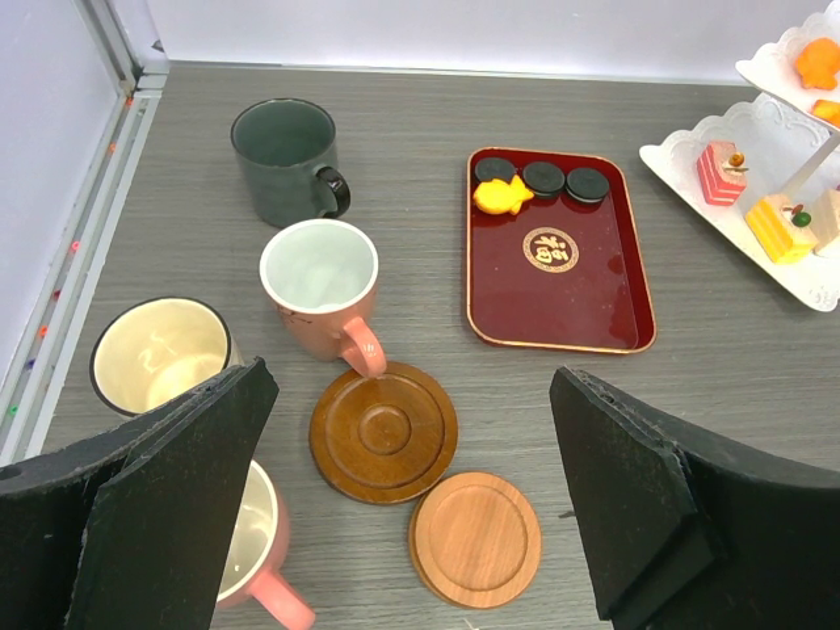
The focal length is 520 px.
From the camera's angle, does the cream mug seen at 167,344 head right if it's pushed away from the pink mug seen at 319,265?
no
If a tracker's offset is estimated x minus true x (rightward positive), and it put the estimate on the cream mug seen at 167,344 when the truth was the pink mug seen at 319,265, is the offset negative or positive?
negative
